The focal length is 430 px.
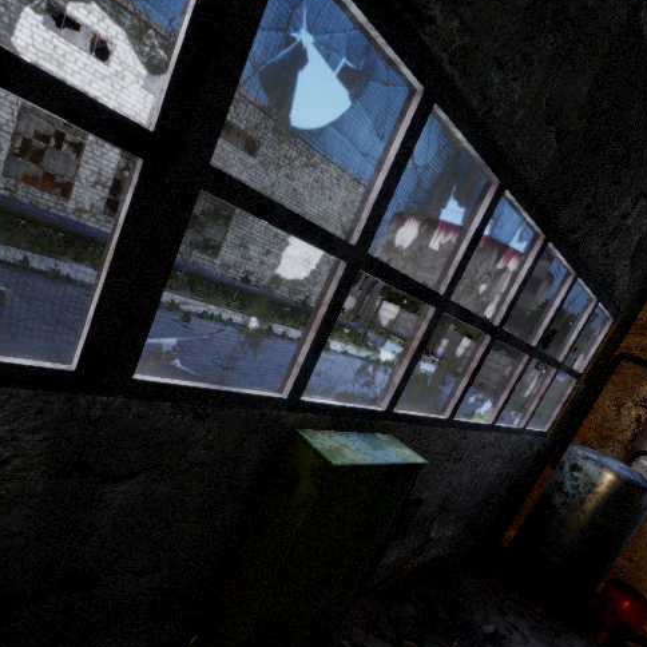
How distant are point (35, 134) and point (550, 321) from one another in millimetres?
41760

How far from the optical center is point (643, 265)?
23.8 ft

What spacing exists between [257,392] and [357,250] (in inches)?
47.7

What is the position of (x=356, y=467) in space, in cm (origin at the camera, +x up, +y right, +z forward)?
(-109, 24, 313)

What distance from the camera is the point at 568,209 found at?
187 inches

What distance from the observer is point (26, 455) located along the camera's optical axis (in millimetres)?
2030

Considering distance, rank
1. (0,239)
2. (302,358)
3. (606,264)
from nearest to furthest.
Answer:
(302,358), (606,264), (0,239)

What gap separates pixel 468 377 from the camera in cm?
493

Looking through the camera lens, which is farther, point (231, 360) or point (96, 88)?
point (96, 88)

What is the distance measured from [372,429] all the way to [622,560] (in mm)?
6888

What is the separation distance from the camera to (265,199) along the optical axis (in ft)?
8.03

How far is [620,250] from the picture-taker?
629cm

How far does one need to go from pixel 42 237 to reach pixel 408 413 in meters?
20.0

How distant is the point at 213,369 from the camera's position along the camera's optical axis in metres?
12.1

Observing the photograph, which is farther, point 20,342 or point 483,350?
point 20,342

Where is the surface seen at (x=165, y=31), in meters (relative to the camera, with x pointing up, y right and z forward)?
(14.20, -7.83, 22.34)

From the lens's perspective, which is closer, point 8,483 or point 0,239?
point 8,483

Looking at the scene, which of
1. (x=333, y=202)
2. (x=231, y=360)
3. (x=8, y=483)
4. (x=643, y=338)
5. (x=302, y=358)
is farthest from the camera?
(x=333, y=202)

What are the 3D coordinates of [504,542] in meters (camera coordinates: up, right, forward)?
(-4.67, 3.85, 8.80)

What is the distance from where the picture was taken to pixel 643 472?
99.2 ft

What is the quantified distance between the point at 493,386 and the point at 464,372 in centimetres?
4054

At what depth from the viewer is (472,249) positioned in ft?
13.0

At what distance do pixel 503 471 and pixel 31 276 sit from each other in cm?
1420
